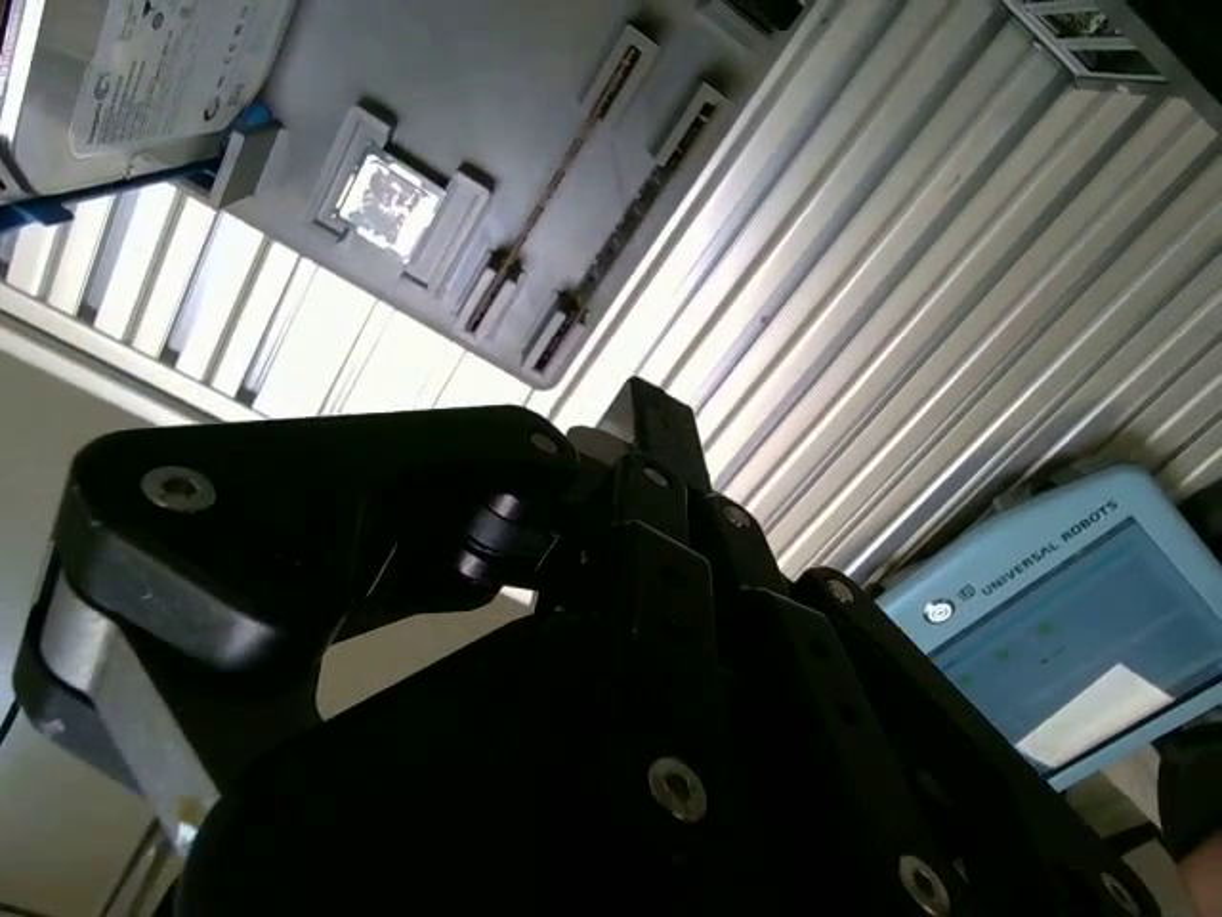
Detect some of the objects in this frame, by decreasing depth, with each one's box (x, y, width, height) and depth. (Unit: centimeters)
1. silver cpu chip: [336, 147, 107, 115], 32.1 cm
2. gray plastic board: [233, 0, 552, 386], 31.2 cm

